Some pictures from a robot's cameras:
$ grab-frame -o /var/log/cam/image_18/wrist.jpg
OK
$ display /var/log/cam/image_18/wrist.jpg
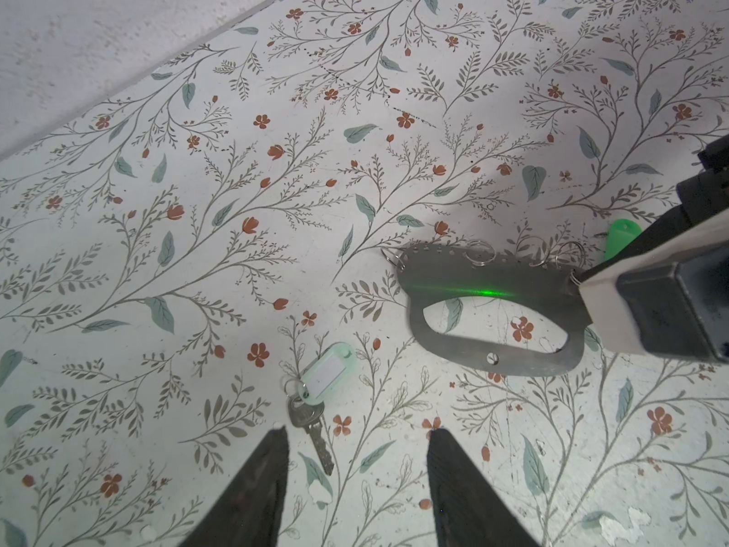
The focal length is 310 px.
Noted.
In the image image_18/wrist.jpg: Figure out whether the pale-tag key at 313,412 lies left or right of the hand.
left
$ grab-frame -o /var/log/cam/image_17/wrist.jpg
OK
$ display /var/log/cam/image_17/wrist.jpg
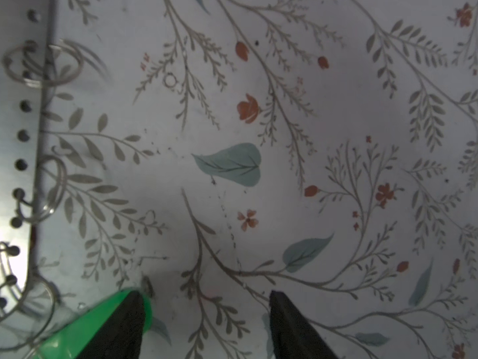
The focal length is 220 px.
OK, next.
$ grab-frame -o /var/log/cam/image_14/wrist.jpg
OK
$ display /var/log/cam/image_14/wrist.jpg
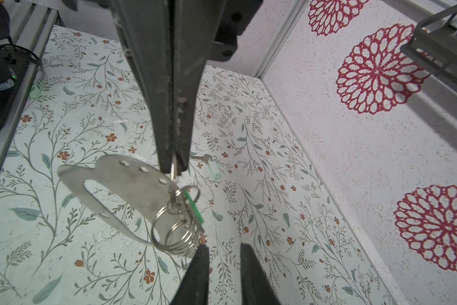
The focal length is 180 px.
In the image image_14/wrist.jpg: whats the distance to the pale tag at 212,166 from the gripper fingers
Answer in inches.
about 12.5 in
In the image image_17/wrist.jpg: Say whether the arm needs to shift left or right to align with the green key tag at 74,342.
left
